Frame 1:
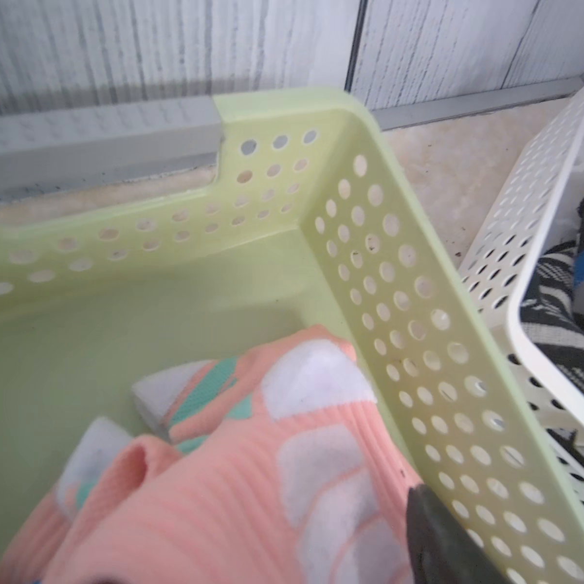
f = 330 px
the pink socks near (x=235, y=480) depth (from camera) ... 3.5 inches
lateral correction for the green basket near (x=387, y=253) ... Right
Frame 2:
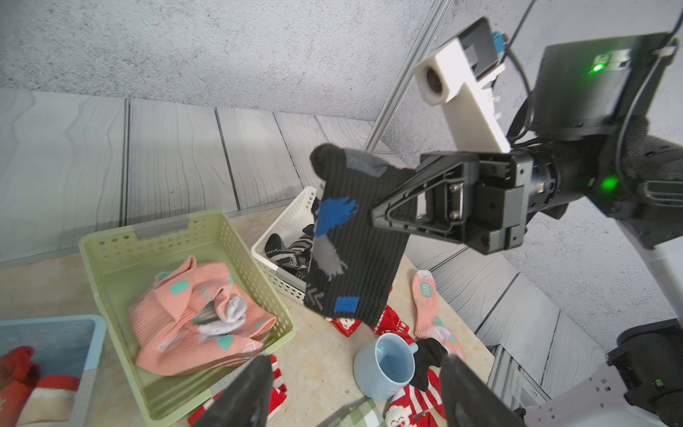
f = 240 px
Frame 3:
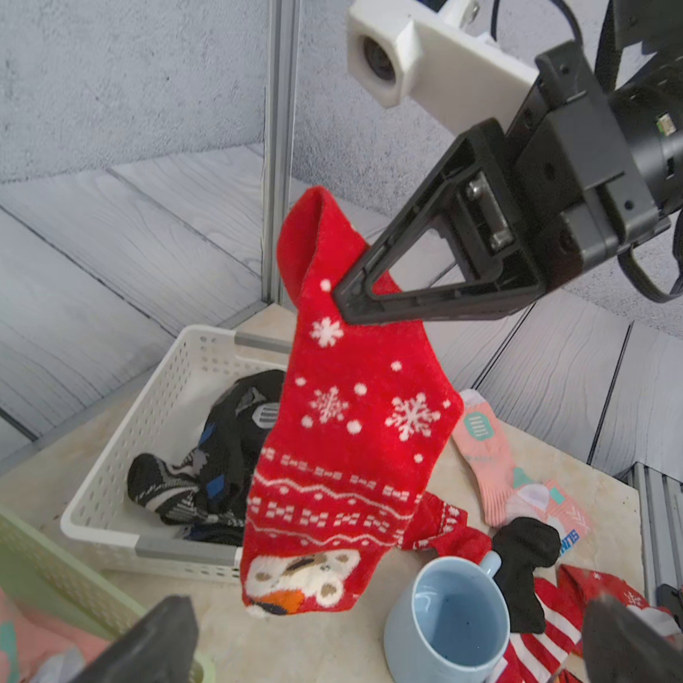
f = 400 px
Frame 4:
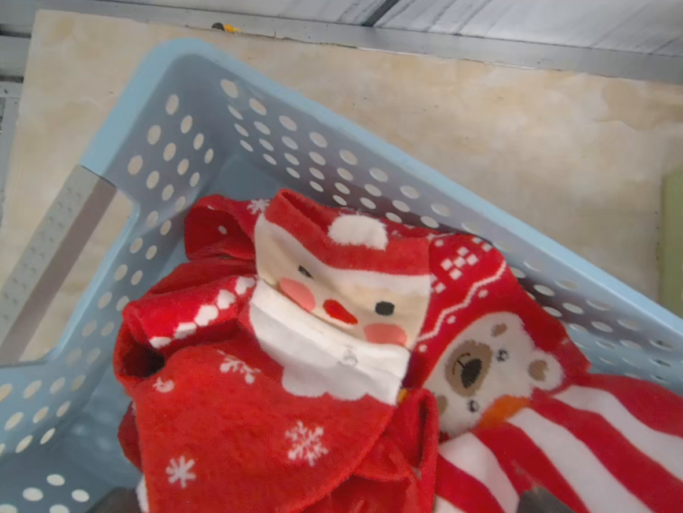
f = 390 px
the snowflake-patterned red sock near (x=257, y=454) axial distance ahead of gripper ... 1.4 inches
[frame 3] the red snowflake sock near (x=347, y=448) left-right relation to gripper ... Left
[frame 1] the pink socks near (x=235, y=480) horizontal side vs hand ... Left
